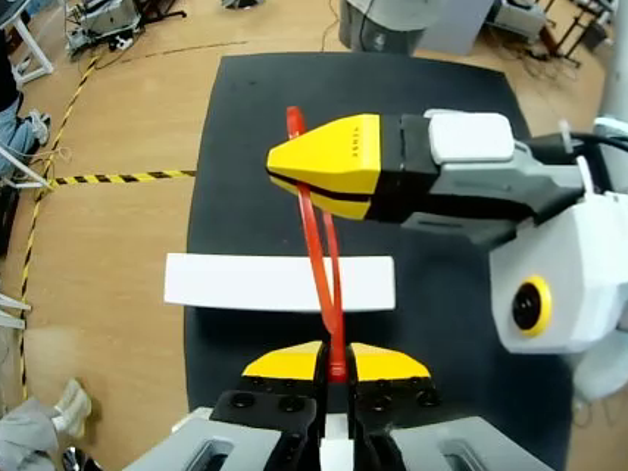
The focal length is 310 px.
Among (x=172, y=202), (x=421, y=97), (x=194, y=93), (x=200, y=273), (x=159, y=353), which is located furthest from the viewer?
(x=194, y=93)

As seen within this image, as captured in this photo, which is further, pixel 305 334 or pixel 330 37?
pixel 330 37

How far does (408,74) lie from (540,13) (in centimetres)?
205.7

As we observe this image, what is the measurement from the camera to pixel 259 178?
509 mm

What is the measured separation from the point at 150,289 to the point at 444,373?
3.979 ft

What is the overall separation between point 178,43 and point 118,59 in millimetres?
498

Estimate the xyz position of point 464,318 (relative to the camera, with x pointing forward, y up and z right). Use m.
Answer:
(0.444, -0.137, 0.235)

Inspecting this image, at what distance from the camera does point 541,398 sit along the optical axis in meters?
0.393

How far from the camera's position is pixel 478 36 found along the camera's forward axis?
1.694 meters

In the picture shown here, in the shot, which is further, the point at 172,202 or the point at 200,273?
the point at 172,202

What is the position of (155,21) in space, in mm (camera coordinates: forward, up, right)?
(1703, 1554, -1244)

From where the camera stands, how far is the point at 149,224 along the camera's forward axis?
51.17 inches

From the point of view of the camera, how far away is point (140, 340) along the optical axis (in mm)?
1156

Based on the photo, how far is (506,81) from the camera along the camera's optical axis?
584 mm

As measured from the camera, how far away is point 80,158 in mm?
1409

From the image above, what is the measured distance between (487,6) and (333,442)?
77.03 inches

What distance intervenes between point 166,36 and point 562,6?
413.5cm

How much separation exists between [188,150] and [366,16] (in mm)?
1066

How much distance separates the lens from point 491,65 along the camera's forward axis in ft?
5.289

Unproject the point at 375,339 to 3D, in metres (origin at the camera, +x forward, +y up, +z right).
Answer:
(0.438, -0.155, 0.089)

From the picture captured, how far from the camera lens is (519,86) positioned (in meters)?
1.576

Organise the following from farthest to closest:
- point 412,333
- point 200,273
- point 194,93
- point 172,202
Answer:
1. point 194,93
2. point 172,202
3. point 412,333
4. point 200,273

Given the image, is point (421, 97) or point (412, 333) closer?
point (412, 333)
